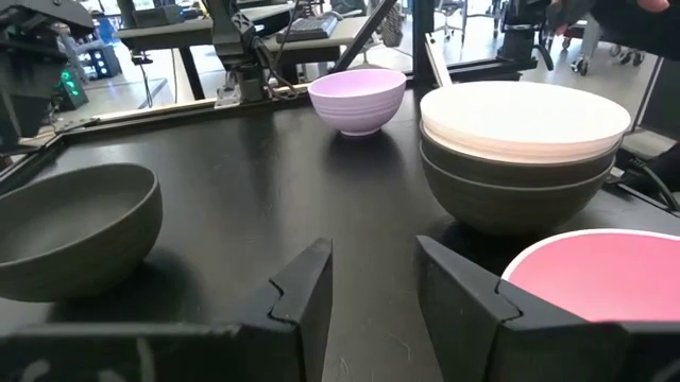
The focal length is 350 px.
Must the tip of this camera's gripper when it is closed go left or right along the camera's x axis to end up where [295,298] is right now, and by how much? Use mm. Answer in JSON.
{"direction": "left", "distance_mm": 19}

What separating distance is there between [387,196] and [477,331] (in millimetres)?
321

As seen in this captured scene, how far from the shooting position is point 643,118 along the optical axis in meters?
2.314

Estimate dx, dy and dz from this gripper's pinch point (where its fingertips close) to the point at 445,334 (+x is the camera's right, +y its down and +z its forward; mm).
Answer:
(14, 14, -28)

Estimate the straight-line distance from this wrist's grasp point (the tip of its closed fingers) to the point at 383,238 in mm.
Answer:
217

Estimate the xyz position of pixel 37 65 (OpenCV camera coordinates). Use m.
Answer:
(-0.263, -0.111, 0.293)

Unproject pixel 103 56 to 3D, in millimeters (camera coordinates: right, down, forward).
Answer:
(-3691, -2129, 5243)

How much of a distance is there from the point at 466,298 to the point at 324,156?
428 millimetres

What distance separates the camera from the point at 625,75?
137.47 inches

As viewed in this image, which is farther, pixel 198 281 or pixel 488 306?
pixel 198 281

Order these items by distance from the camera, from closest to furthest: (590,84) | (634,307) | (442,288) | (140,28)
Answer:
(442,288) < (634,307) < (140,28) < (590,84)

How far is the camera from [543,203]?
0.240 metres

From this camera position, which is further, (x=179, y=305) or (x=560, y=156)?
(x=179, y=305)

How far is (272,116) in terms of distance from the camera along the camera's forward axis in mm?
659

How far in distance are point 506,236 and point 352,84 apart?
1.297ft

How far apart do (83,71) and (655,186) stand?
21.670 feet

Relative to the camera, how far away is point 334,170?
0.450 meters

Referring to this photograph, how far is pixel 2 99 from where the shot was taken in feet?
0.900

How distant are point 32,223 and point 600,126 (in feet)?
1.597

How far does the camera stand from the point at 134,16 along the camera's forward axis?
1.138m

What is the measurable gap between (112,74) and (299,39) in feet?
18.725

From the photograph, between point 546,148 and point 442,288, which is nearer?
point 442,288

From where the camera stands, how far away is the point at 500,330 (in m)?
0.058

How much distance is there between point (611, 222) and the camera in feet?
1.017

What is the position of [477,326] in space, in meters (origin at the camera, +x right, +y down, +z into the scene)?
(0.026, 0.026, 0.066)

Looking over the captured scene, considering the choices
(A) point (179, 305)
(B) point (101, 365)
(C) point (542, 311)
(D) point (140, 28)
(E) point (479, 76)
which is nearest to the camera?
(B) point (101, 365)

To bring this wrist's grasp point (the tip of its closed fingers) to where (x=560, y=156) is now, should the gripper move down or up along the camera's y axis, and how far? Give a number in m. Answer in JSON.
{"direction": "up", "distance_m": 0.044}
